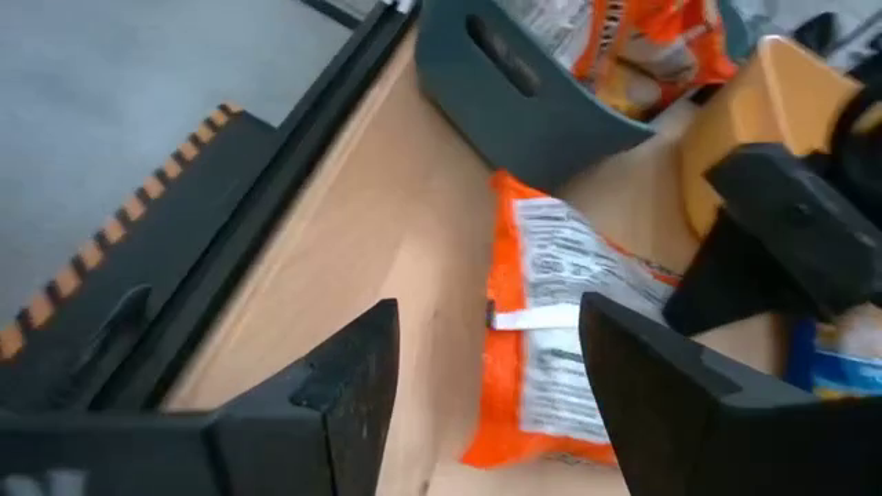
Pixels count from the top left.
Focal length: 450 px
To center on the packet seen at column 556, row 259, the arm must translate right.
